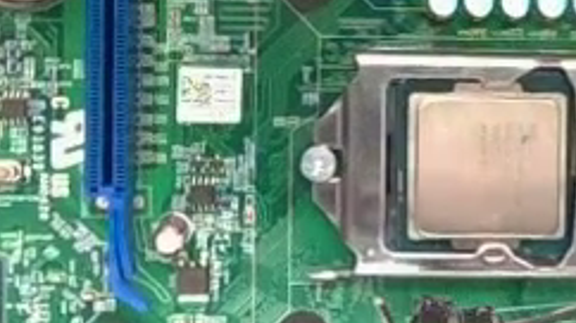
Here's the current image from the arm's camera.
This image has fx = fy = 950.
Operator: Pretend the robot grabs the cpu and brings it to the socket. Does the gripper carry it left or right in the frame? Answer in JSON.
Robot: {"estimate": "left"}
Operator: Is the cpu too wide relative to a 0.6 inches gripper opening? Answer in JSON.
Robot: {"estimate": true}
